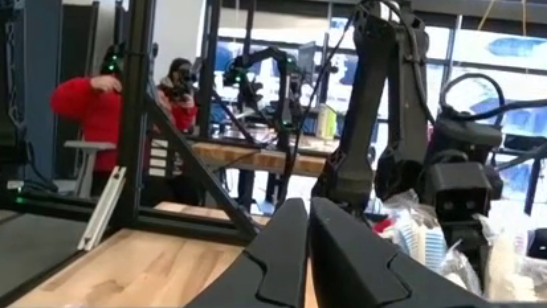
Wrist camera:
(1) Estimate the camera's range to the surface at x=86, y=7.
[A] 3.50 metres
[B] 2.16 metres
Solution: [A] 3.50 metres
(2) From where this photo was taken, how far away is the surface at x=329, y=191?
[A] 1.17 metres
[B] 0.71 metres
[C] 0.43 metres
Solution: [B] 0.71 metres
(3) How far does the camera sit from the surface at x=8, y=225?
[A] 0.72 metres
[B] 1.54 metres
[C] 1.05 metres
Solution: [A] 0.72 metres
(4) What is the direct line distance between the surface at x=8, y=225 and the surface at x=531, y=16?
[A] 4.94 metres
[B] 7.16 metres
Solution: [A] 4.94 metres
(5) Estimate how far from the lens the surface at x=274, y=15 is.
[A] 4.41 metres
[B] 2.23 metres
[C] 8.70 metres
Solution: [A] 4.41 metres
